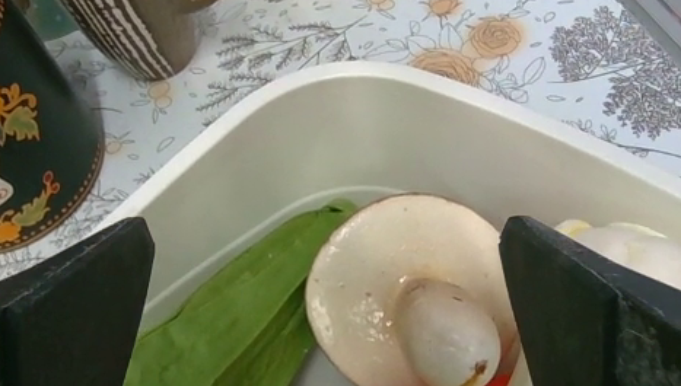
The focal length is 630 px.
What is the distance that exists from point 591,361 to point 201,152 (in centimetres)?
16.0

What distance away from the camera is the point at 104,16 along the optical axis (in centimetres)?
29.5

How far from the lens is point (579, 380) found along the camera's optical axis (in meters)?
0.108

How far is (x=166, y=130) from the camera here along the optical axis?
339 millimetres

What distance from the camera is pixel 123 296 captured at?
5.16 inches

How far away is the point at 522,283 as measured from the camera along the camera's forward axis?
13.8 cm

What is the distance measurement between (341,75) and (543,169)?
0.268 ft

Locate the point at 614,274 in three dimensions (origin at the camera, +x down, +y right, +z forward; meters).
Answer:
(0.013, 0.045, 0.105)

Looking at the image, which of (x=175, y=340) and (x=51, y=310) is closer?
(x=51, y=310)

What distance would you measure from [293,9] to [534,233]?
10.97 inches

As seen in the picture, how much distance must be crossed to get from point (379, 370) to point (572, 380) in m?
0.130

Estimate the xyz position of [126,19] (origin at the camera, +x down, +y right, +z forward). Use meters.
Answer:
(-0.085, -0.105, 0.301)

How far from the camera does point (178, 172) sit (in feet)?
0.736

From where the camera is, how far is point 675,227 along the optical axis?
19.9 centimetres

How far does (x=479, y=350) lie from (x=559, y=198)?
0.231 ft

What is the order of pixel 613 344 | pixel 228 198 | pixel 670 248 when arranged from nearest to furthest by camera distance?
pixel 613 344 < pixel 670 248 < pixel 228 198

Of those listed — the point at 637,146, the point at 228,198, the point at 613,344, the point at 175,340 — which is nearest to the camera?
the point at 613,344

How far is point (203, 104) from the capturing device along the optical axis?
0.345 meters

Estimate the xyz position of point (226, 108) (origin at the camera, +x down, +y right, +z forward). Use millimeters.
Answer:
(-46, -62, 342)

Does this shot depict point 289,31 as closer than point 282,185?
No

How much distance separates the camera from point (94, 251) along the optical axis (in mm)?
117

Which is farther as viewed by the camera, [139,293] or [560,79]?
[560,79]

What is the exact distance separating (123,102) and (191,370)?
19.0 centimetres
